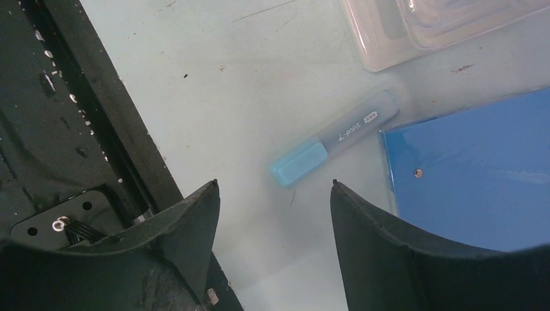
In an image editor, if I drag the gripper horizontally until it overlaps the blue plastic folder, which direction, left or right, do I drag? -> Right.
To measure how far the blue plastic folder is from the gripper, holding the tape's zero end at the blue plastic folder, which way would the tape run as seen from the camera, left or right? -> Left.
